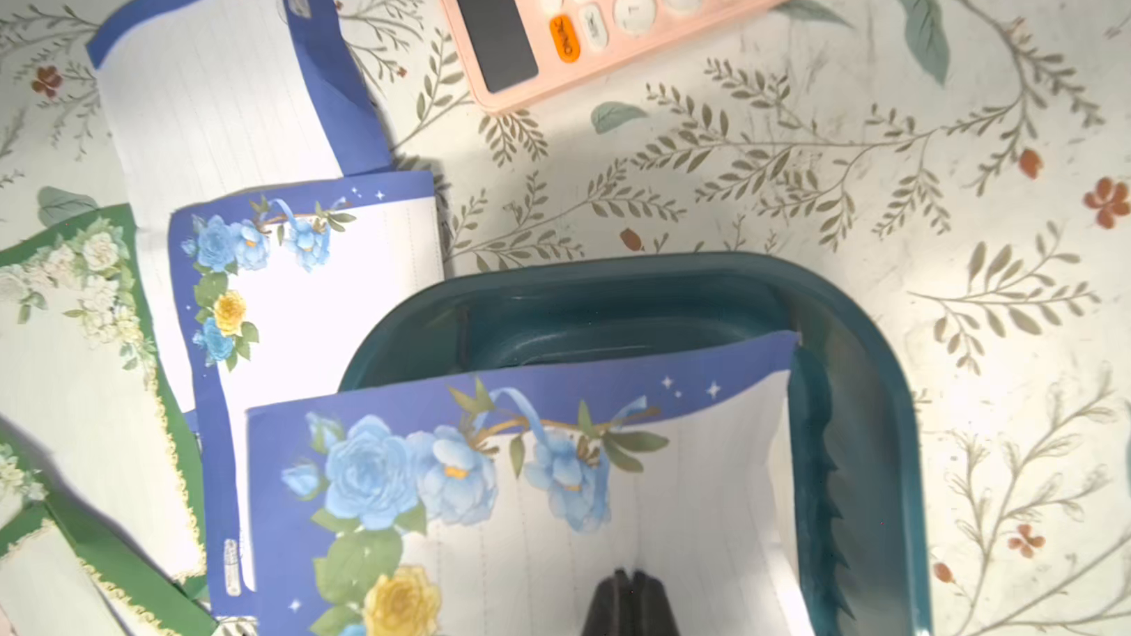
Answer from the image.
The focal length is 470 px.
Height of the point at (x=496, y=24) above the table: 1.6 centimeters
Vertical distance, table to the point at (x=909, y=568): 6.6 centimeters
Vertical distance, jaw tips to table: 10.0 centimeters
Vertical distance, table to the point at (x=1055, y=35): 0.0 centimeters
